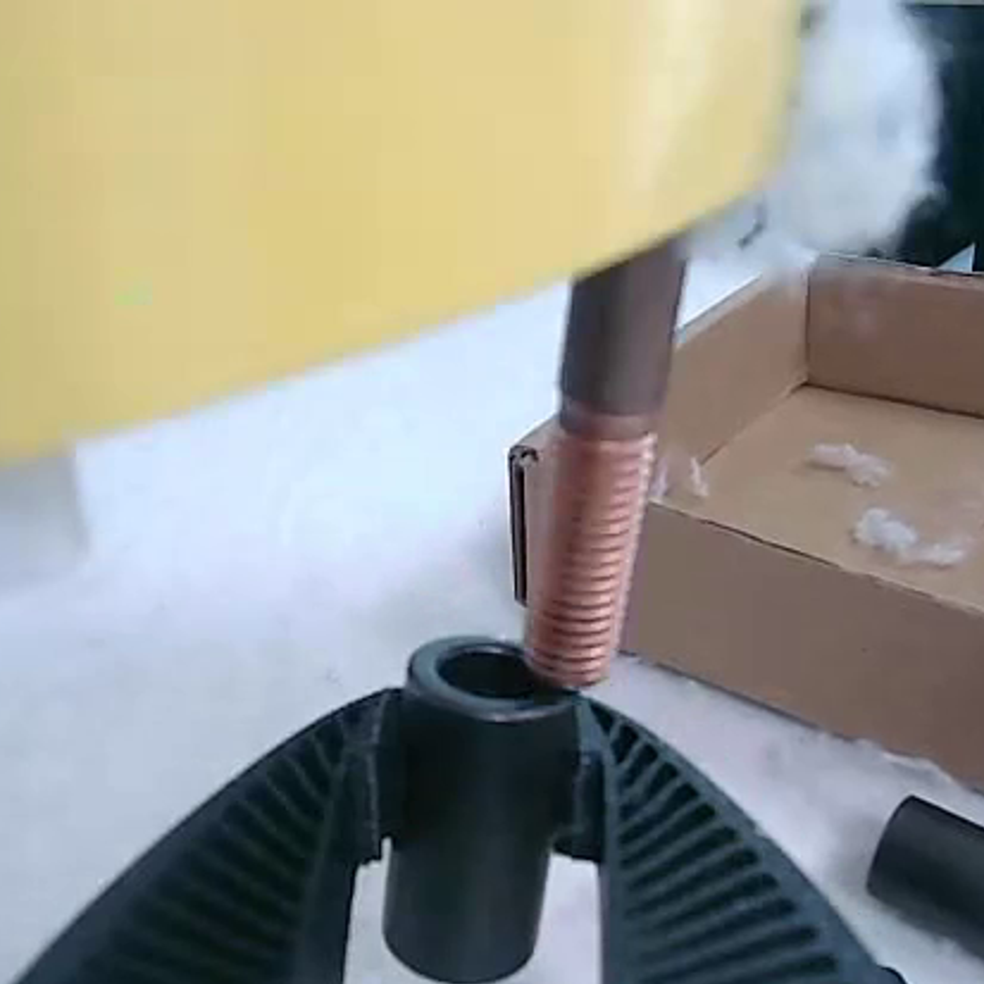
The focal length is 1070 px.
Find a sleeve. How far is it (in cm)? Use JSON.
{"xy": [477, 863], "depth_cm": 12.6}
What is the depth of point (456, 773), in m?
0.122
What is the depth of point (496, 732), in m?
0.119
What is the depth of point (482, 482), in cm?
31.7
